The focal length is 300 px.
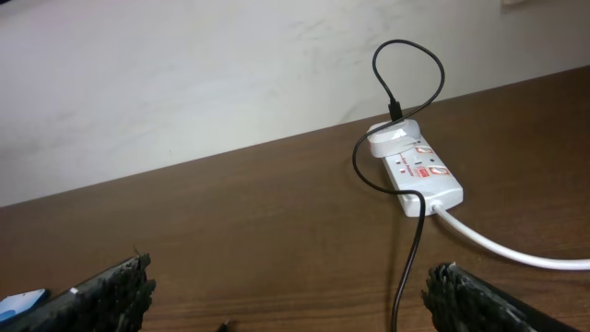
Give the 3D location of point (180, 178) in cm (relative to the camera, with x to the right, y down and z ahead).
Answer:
(-22.9, 2.6, 61.0)

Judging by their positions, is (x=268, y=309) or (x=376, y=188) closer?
(x=268, y=309)

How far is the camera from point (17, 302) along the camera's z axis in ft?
1.293

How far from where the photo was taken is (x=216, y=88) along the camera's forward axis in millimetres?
591

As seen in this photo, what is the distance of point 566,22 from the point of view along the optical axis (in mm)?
501

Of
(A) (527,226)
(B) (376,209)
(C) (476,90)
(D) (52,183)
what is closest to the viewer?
(A) (527,226)

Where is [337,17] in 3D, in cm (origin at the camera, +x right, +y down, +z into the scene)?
(7.9, -25.8, 51.8)

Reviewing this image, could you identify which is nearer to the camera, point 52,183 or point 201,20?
point 201,20

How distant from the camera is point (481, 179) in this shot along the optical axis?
0.359 m

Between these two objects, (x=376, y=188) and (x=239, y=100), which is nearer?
(x=376, y=188)

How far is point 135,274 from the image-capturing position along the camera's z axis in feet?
0.286

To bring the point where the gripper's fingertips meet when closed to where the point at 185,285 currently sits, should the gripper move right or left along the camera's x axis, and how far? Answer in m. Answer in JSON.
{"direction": "left", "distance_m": 0.124}

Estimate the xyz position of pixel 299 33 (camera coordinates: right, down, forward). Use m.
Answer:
(0.012, -0.236, 0.535)

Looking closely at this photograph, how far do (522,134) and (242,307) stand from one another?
432 millimetres

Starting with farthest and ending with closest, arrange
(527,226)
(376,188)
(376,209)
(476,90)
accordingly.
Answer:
1. (476,90)
2. (376,188)
3. (376,209)
4. (527,226)

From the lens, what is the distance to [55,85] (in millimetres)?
603

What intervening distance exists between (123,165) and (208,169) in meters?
0.235

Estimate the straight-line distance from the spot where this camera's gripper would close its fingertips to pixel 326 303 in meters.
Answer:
0.207

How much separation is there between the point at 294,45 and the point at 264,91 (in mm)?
105

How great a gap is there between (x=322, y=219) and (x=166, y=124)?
16.80 inches

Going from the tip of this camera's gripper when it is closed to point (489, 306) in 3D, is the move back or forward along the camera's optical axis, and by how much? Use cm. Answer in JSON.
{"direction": "back", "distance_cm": 2.6}

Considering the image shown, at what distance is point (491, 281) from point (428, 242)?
0.212ft

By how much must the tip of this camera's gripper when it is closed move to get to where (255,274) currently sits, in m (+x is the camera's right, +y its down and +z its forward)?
(-0.040, 0.086, 0.238)

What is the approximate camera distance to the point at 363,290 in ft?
0.913

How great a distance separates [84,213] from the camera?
59.7 cm

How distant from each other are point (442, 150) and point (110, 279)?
44.9 centimetres

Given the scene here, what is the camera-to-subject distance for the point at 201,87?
59.1 cm
